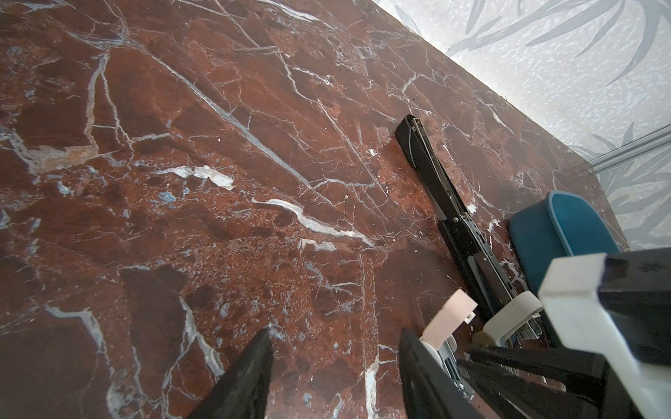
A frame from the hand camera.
Question: What's the camera's distance to the surface at (x=91, y=261) (inches)? Round it. Number only.
Answer: 6

Question: the surface at (x=181, y=218) further than 17 inches from cam
Write 1 for yes and 0 for no.
Answer: 0

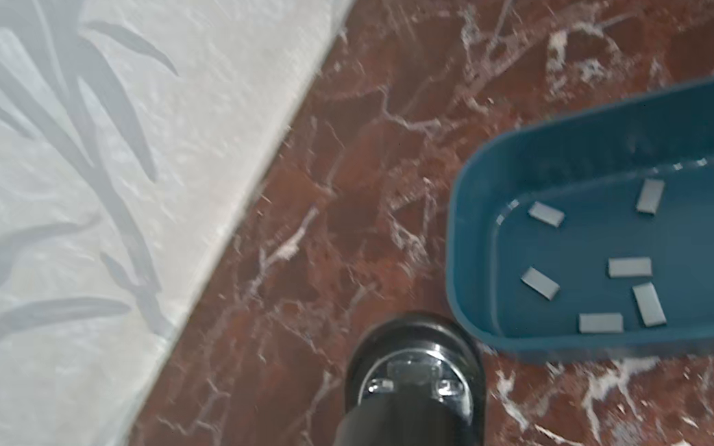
Question: What's the camera's distance to the surface at (x=551, y=79) (inches)? Round it. Number only.
Answer: 18

Question: the surface at (x=712, y=177) further than 17 inches from cam
Write 1 for yes and 0 for no.
Answer: 0

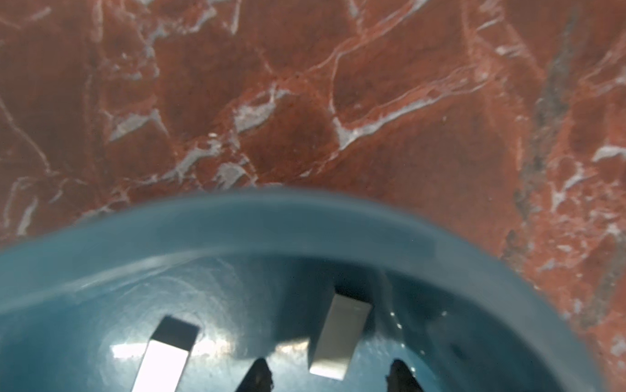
Question: What's the camera's distance to the surface at (x=390, y=92) (inches)? Round it. Number only.
Answer: 4

Question: the surface at (x=260, y=368) further than 1 inch from cam
Write 1 for yes and 0 for no.
Answer: 1

